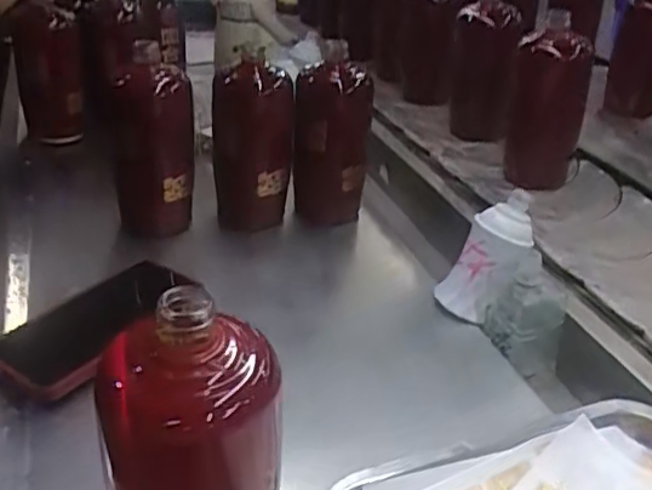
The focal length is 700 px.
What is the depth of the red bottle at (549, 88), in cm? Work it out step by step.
Opposite edges: (561, 9), (538, 190)
True size ≈ 20.8 cm
Apparent size = √((561 − 538)² + (190 − 9)²) = 182 px
Depth = focal length × true size / apparent size = 700 × 20.8 / 182 = 80.0 cm
